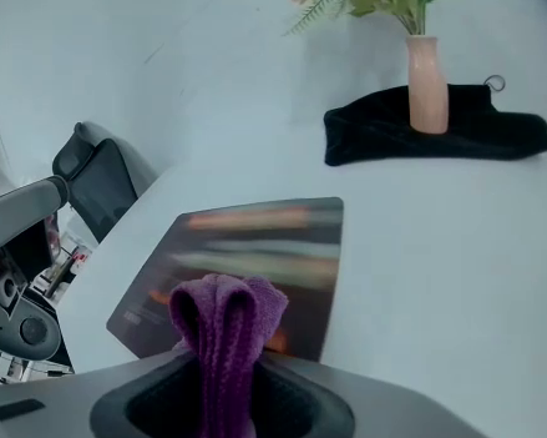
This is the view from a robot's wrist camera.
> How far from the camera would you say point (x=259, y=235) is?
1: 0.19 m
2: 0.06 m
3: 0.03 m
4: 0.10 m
1
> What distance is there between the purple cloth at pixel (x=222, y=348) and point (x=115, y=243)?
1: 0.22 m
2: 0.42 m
2
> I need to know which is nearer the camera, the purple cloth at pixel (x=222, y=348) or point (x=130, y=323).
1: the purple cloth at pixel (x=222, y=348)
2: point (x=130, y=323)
1
